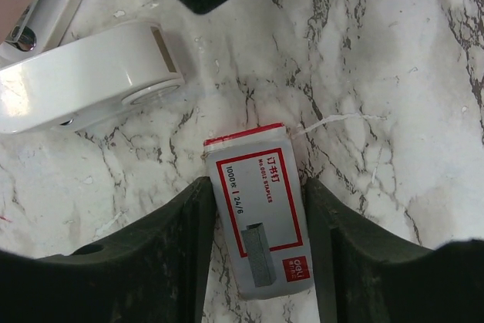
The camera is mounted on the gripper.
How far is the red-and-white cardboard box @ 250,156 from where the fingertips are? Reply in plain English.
The distance separating the red-and-white cardboard box @ 250,156 from the fingertips is 19 mm.
